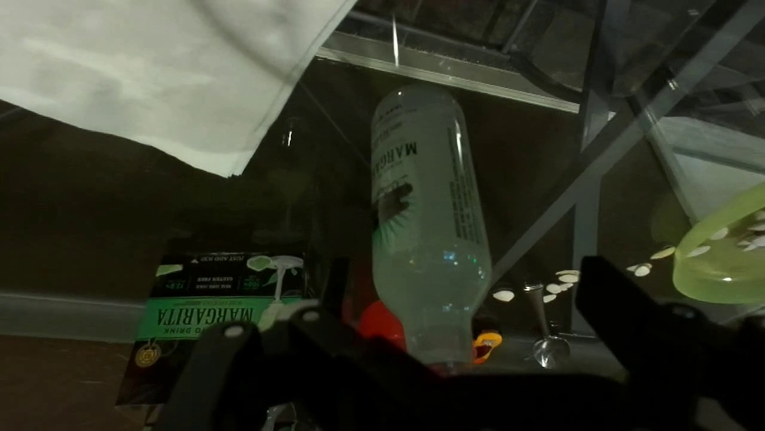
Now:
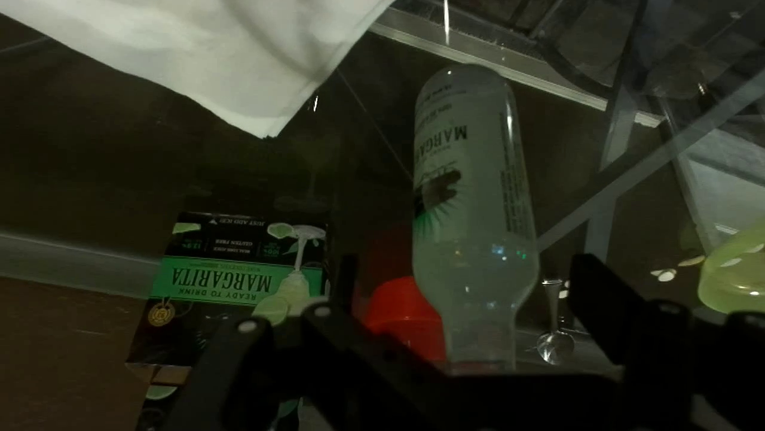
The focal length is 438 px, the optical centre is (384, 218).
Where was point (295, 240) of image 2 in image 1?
[274, 271]
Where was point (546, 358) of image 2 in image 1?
[544, 364]
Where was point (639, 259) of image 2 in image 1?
[613, 257]
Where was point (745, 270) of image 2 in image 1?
[717, 257]
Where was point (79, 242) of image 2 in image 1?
[73, 294]
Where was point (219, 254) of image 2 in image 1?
[202, 292]
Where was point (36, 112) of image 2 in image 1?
[18, 174]
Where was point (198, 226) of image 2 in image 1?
[180, 267]
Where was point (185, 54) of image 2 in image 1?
[143, 109]
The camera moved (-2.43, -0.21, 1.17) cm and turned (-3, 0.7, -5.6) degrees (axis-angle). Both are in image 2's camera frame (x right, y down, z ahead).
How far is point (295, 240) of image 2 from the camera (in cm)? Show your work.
Match in image 1: (274, 271)
Lens distortion: small
Without the rotation = (274, 271) rotated by (3, -0.7, 5.6) degrees = (265, 237)
Parallax in x = 265 − 295 = -30 px
Pixels from centre = 265 − 384 = -119 px
Depth = (focal length × move right − pixels from centre × move ahead) / parallax = (438 × (-2.43) − (-119) × 1.17) / (-30) = (-1064.34 − (-139.23)) / (-30) = -925.11 / (-30) = 30.8 cm
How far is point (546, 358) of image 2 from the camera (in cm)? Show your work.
Match in image 1: (544, 364)
Lens distortion: small
Without the rotation = (544, 364) rotated by (3, -0.7, 5.6) degrees = (522, 353)
Parallax in x = 522 − 546 = -24 px
Pixels from centre = 522 − 384 = 138 px
Depth = (focal length × move right − pixels from centre × move ahead) / parallax = (438 × (-2.43) − 138 × 1.17) / (-24) = (-1064.34 − 161.46) / (-24) = -1225.8 / (-24) = 51.1 cm
